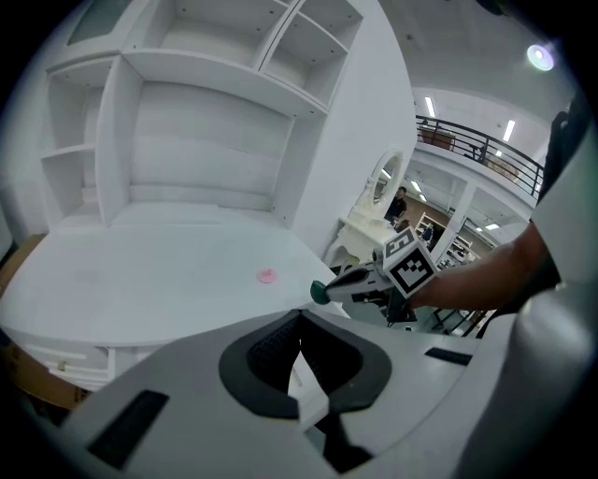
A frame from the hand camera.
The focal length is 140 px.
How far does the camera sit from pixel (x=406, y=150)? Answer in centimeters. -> 128.8 centimeters or so.
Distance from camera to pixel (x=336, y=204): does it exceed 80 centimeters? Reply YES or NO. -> YES.
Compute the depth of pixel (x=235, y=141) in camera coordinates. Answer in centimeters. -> Approximately 52.4 centimeters.
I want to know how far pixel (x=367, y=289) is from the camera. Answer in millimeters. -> I'd estimate 216 millimeters.
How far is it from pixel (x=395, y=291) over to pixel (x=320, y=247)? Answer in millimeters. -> Close to 1139 millimeters.
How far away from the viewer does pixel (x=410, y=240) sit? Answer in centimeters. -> Pixel (x=410, y=240) sits about 17.3 centimeters away.
